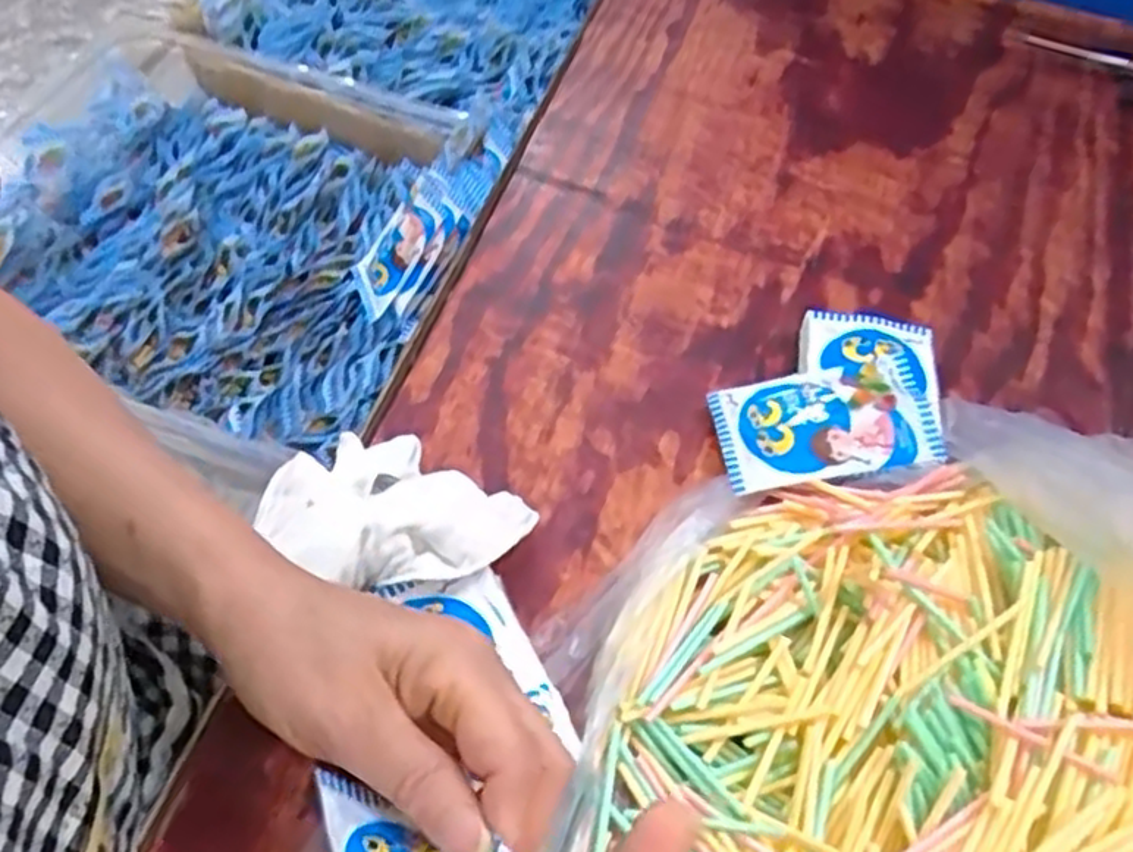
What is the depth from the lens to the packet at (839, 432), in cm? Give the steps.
Opposite edges: (722, 455), (941, 417)
Physical size parallel to the image plane: about 11.3 cm
Size in pixels = sqrt((941 - 722)^2 + (455 - 417)^2) = 222 px
Focal length: about 910 px
Depth = focal length * physical size / size in pixels = 910 * 11.3 / 222 = 46.3 cm
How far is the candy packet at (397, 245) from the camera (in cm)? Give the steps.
Opposite edges: (448, 185), (363, 307)
Physical size parallel to the image plane: about 10.9 cm
Size in pixels = sqrt((448 - 363)^2 + (307 - 185)^2) = 149 px
Depth = focal length * physical size / size in pixels = 910 * 10.9 / 149 = 66.6 cm
